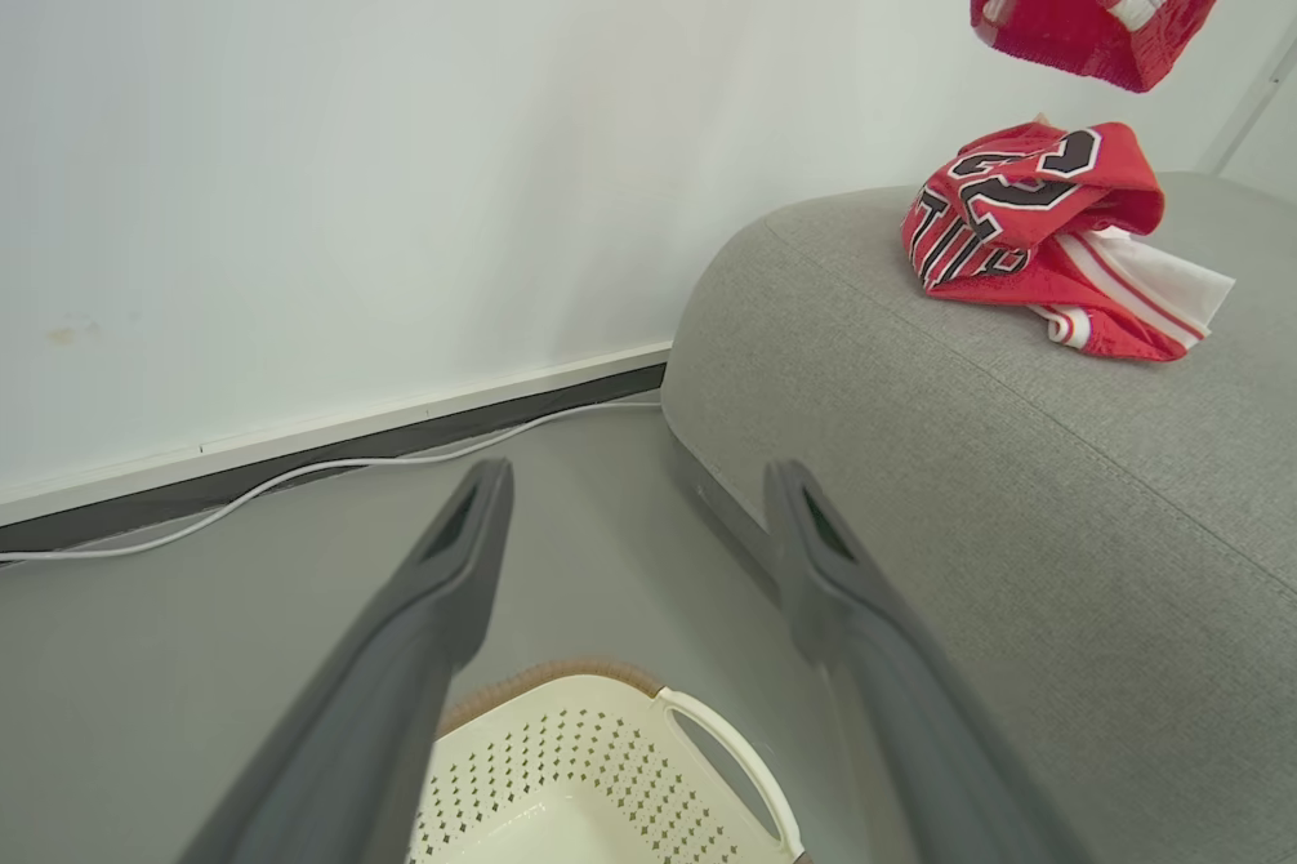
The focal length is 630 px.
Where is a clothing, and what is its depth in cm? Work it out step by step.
Location: (1025, 217)
Opposite edges: (933, 175), (1230, 286)
Apparent size = sqrt((1230 - 933)^2 + (286 - 175)^2) = 317 px
True size ≈ 17.0 cm
Depth = focal length * true size / apparent size = 630 * 17.0 / 317 = 33.8 cm
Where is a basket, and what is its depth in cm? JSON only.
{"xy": [591, 829], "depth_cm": 41.0}
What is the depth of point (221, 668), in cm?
43.3
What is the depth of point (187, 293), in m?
0.421
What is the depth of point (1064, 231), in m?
0.370
